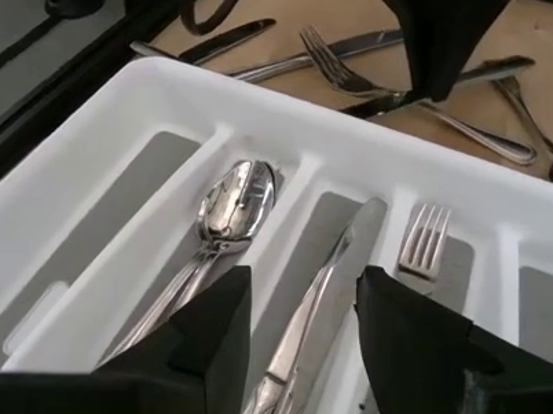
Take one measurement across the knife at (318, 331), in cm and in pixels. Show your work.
Physical size: about 2.3 cm
Edges: (291, 319), (334, 338)
Size in pixels = sqrt((334 - 291)^2 + (338 - 319)^2) = 47 px
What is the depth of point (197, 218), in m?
0.255
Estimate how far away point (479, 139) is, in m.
0.316
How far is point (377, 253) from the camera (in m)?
0.243
